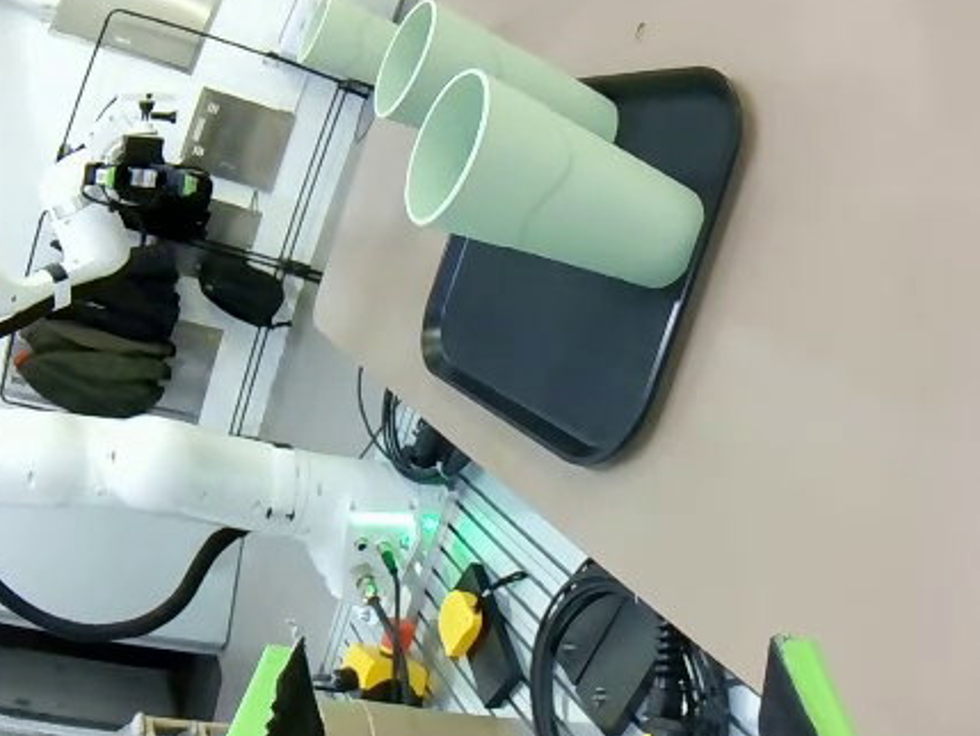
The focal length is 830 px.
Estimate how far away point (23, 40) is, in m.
3.31
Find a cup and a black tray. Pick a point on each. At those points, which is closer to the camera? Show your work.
Cup: pixel (505, 174), depth ≈ 39.1 cm
Black tray: pixel (556, 346), depth ≈ 58.1 cm
Comparison: 39.1 < 58.1
Closer: cup
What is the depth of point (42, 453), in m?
0.82
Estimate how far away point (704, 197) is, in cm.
46.8
